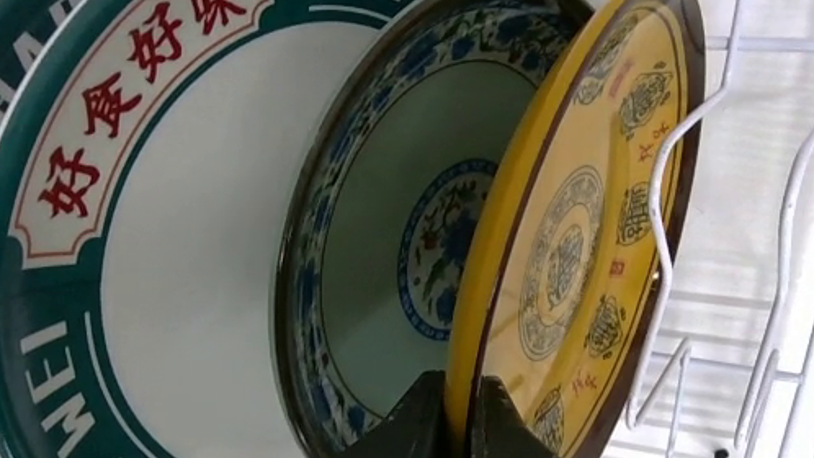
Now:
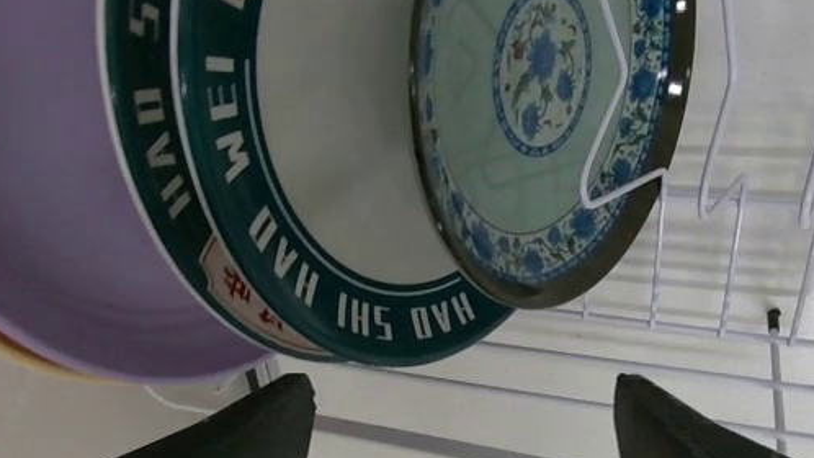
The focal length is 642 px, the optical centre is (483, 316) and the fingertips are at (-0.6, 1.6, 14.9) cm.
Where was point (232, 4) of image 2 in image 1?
[60, 263]
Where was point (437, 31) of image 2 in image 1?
[323, 256]
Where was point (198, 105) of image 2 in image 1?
[12, 402]
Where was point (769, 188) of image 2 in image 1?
[717, 335]
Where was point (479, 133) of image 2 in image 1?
[388, 341]
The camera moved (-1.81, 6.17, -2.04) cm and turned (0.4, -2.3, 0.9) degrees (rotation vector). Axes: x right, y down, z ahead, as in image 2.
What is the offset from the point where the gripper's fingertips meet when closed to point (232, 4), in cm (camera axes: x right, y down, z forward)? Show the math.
Match in image 1: (60, 263)
Lens distortion: small
Without the rotation = (60, 263) rotated by (-0.4, 2.3, -0.9) degrees = (96, 275)
Disparity in y = 275 - 4 = 271 px
Pixels from centre = 275 - 316 = -41 px
Depth = (focal length * move down - pixels from centre * move ahead) / disparity = (642 * 6.17 - (-41) * (-2.04)) / 271 = (3961.14 - 83.64) / 271 = 3877.5 / 271 = 14.3 cm
Right of the camera = (x - centre x) * depth / focal length = (232 - 483) * 14.3 / 642 = -5.6 cm
Down from the camera = (y - centre y) * depth / focal length = (4 - 316) * 14.3 / 642 = -6.9 cm
From the fingertips = (right, down, depth) - fingertips = (-5.6, -6.9, 14.3) - (-0.6, 1.6, 14.9) = (-5.0, -8.5, -0.6) cm
Would closing now pinch that exact spot? no
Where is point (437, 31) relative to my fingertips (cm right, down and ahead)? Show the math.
Match in image 1: (323, 256)
Lens distortion: small
Without the rotation = (323, 256) rotated by (-0.4, 2.3, -0.9) degrees = (349, 263)
Disparity in y = 263 - 31 = 232 px
Pixels from centre = 263 - 316 = -53 px
Depth = (focal length * move down - pixels from centre * move ahead) / disparity = (642 * 6.17 - (-53) * (-2.04)) / 232 = (3961.14 - 108.12) / 232 = 3853.02 / 232 = 16.6 cm
Right of the camera = (x - centre x) * depth / focal length = (437 - 483) * 16.6 / 642 = -1.2 cm
Down from the camera = (y - centre y) * depth / focal length = (31 - 316) * 16.6 / 642 = -7.4 cm
From the fingertips = (right, down, depth) - fingertips = (-1.2, -7.4, 16.6) - (-0.6, 1.6, 14.9) = (-0.6, -9.0, 1.7) cm
Would closing now pinch that exact spot? no
